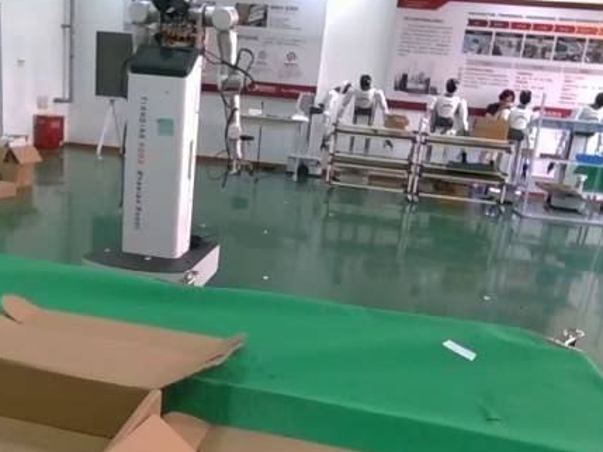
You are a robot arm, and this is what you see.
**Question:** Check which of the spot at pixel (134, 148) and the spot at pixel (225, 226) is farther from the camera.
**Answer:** The spot at pixel (225, 226).

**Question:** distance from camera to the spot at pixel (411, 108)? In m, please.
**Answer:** 6.57 m.

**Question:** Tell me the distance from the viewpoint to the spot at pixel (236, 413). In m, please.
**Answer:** 0.49 m.

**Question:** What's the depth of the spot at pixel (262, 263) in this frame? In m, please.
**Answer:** 3.61 m.

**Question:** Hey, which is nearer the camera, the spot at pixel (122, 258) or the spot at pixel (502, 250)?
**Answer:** The spot at pixel (122, 258).

